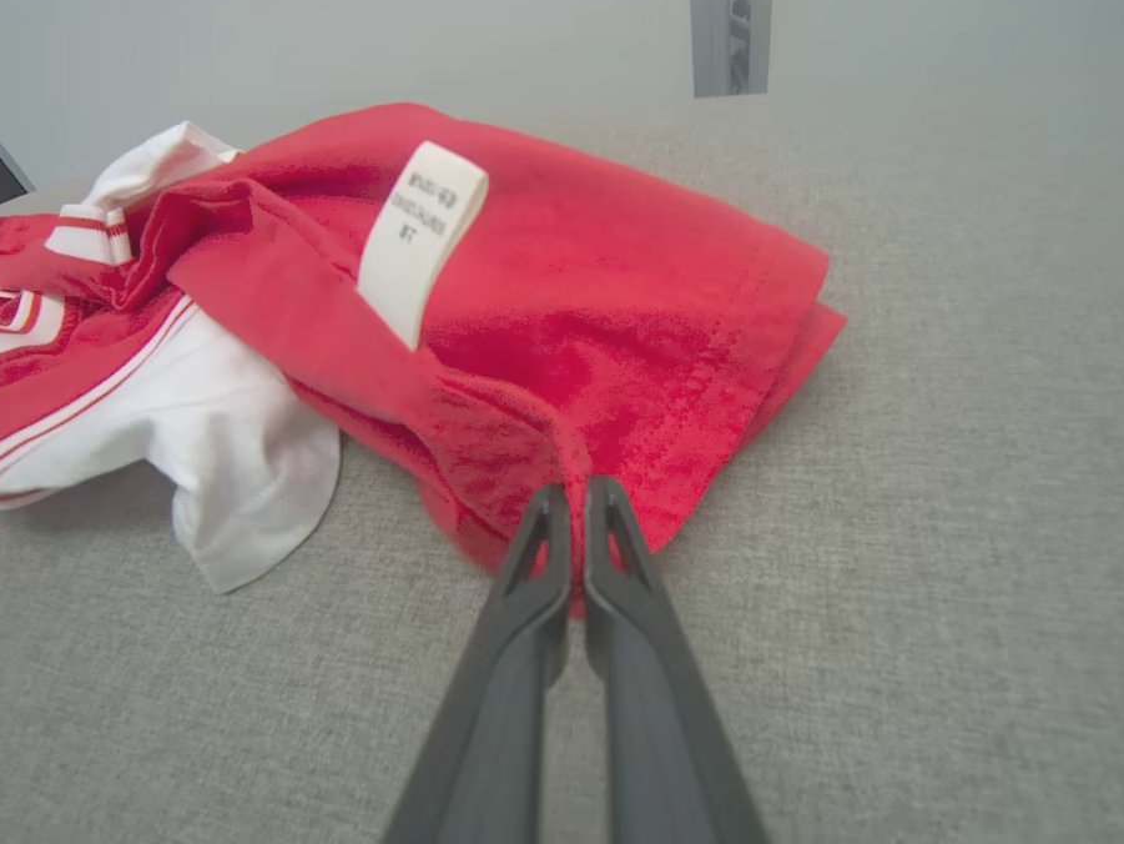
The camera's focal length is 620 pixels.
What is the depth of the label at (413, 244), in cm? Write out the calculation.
Actual size ≈ 3.1 cm
Endpoints: (381, 316), (455, 155)
Size in pixels = √((455 - 381)² + (316 - 155)²) = 177 px
Depth = focal length × actual size / size in pixels = 620 × 3.1 / 177 = 10.9 cm
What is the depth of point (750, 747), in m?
0.11
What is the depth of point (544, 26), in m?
0.55
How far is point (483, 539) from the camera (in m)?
0.13
